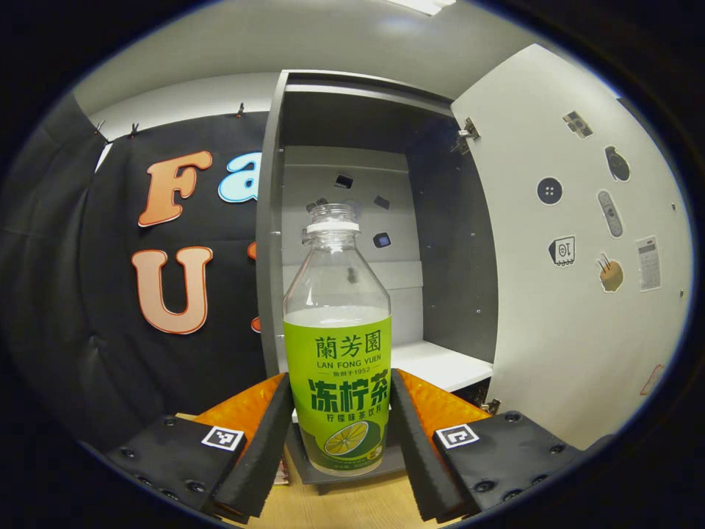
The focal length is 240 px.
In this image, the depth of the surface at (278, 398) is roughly 9.1 cm.
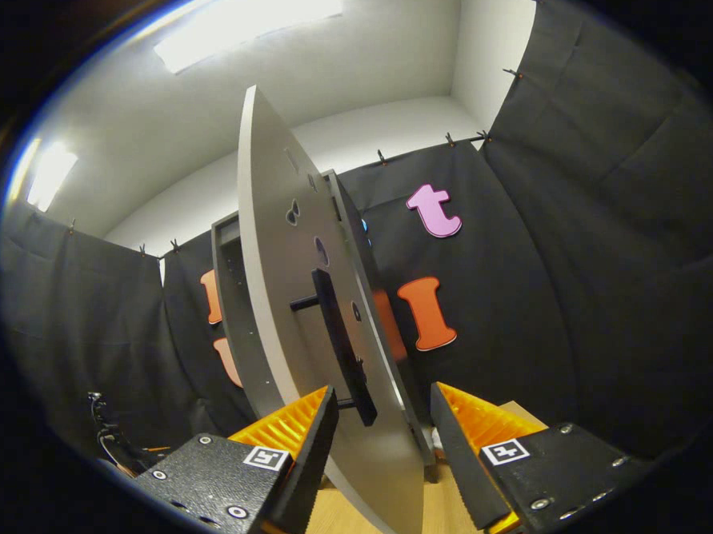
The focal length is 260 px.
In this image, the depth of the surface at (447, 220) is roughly 97.6 cm.
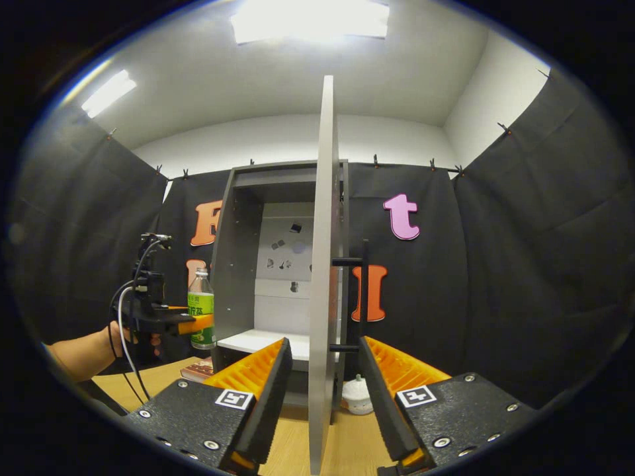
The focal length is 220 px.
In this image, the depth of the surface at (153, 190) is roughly 110.4 cm.
